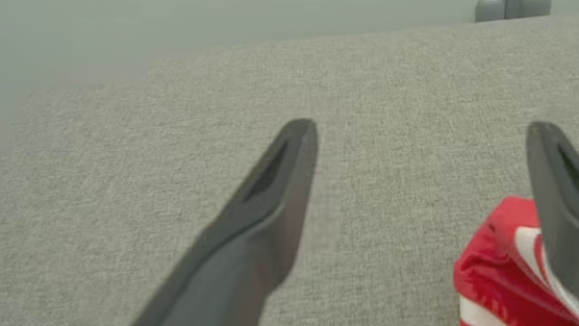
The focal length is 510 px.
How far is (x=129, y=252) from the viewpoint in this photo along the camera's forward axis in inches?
9.88

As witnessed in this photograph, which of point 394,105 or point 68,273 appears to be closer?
point 68,273

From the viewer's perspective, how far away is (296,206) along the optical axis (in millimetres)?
90

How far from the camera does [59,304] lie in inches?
9.42

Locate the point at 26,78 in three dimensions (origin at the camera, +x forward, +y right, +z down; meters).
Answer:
(0.780, -0.355, -0.119)

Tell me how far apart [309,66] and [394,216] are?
15.0 centimetres

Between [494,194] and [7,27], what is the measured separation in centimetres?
70.1

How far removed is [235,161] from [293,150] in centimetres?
18.5

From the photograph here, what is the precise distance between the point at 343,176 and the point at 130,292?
0.102m

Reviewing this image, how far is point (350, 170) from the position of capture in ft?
0.829

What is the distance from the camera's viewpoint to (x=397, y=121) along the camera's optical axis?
0.897 feet

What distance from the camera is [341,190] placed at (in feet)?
0.802

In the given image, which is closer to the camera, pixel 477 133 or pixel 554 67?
pixel 477 133

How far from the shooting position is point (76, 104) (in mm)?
364

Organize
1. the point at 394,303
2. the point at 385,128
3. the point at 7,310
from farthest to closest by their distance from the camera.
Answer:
the point at 385,128
the point at 7,310
the point at 394,303

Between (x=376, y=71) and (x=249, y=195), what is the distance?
0.245 meters

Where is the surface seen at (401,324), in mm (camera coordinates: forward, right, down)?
(190, 42, 60)

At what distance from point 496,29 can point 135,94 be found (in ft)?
0.825

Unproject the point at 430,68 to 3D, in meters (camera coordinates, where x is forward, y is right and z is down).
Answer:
(0.311, 0.089, -0.060)

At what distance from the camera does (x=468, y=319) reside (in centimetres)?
16.6

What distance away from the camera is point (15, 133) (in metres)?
0.355

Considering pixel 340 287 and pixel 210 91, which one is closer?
pixel 340 287

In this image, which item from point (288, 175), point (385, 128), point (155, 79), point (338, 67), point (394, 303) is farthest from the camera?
point (155, 79)
